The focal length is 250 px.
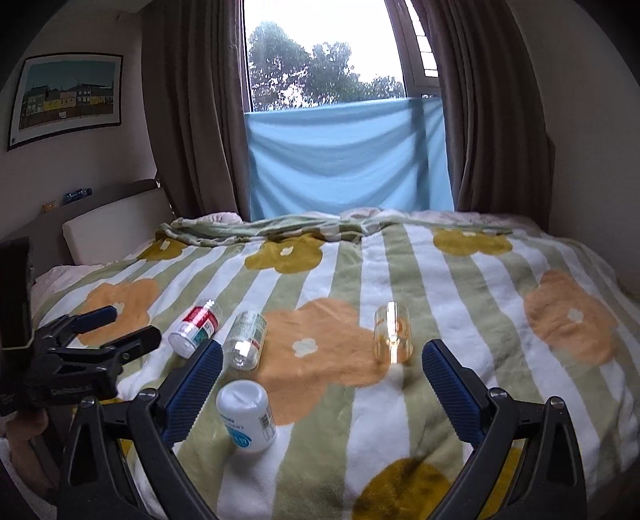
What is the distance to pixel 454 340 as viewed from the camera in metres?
0.347

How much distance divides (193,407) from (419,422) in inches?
9.96

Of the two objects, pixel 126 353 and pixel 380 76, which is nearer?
pixel 126 353

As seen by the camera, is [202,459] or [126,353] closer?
[126,353]

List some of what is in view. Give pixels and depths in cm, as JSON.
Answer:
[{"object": "headboard cushion", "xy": [116, 230], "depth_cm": 80.9}, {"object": "striped green-and-white blanket", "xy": [459, 303], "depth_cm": 42.6}, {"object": "blue label", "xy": [247, 416], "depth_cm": 21.4}, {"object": "blue cloth", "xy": [348, 159], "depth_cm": 113.9}, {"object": "red-and-white cup", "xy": [195, 327], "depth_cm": 39.2}, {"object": "green label", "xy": [246, 340], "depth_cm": 34.7}]

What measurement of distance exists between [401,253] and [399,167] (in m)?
0.722

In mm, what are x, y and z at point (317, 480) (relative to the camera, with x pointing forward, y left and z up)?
(185, 2, -212)

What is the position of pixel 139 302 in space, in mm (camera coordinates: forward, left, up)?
(540, 499, -80)

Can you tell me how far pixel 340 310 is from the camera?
476mm

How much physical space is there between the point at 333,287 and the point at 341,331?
0.160 meters

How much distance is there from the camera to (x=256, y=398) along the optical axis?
233 millimetres

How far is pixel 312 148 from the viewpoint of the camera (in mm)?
1143

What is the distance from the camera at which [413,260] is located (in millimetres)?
568

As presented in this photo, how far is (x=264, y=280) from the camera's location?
0.624m

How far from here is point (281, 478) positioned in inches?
7.55

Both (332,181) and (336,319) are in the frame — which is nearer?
(336,319)

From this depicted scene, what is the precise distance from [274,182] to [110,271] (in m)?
0.927

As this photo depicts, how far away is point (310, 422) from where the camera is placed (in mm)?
262
